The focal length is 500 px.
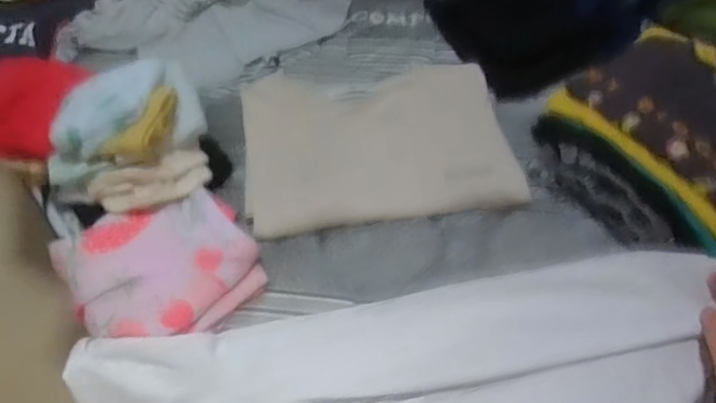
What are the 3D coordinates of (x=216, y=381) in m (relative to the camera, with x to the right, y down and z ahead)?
(-0.119, 0.151, 0.418)

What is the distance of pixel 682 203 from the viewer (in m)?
0.480

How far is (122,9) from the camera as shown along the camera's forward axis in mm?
741

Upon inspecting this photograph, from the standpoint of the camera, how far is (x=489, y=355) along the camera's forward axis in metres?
0.453

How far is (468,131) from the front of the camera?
58.2 cm

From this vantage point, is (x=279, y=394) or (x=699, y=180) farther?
(x=699, y=180)

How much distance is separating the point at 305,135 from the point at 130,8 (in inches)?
14.85

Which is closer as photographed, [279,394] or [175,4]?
[279,394]

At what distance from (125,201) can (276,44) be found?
0.337 metres

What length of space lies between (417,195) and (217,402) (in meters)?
0.280

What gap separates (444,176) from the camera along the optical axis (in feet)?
1.796

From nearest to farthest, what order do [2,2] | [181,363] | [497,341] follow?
[181,363], [497,341], [2,2]

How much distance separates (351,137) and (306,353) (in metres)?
0.266

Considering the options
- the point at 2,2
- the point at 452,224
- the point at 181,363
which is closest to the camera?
the point at 181,363

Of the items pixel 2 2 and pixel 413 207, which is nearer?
pixel 413 207

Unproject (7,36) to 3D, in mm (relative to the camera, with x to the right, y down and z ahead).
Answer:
(-506, -239, 719)

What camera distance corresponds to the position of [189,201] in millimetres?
517

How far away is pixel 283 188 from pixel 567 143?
12.44 inches

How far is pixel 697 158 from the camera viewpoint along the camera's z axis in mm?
488

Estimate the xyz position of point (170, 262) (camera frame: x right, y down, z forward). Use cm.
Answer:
(-17.6, 5.7, 46.6)

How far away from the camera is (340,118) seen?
61.7 cm

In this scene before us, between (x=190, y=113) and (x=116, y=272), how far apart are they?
18.7cm

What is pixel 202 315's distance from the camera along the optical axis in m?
0.452
